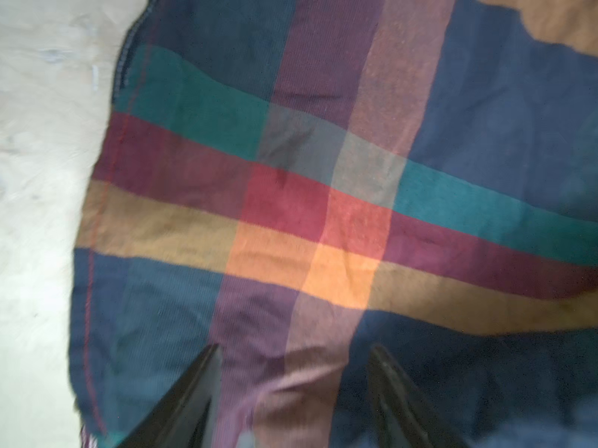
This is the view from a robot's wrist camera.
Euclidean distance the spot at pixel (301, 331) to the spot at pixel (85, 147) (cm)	16.9
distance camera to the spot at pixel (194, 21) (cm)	13.5
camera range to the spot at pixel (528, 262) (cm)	20.7
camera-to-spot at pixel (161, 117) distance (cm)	13.7
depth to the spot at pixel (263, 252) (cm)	16.3
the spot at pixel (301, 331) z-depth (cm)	18.0
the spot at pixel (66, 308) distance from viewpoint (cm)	14.6
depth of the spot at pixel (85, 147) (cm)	13.5
